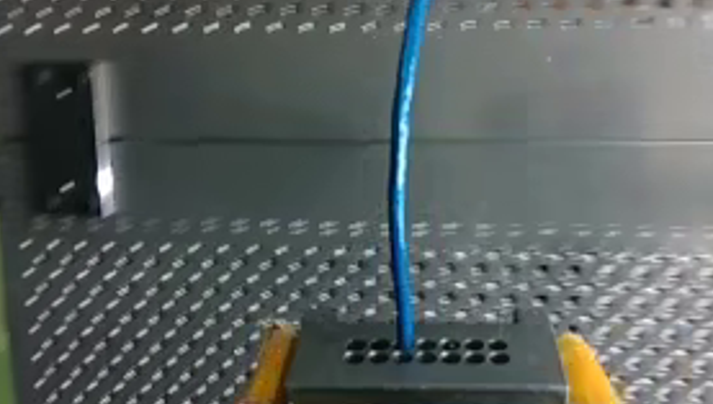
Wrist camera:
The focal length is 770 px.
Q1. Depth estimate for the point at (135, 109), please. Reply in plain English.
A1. The point at (135, 109) sits 20.4 in from the camera.

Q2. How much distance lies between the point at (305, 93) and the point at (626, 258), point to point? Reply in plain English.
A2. The estimated distance from the point at (626, 258) to the point at (305, 93) is 8.9 in.

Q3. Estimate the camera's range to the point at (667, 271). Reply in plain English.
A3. The camera sees the point at (667, 271) at a depth of 18.3 in.

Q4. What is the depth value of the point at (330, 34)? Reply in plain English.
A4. The image puts the point at (330, 34) at a depth of 19.0 in.

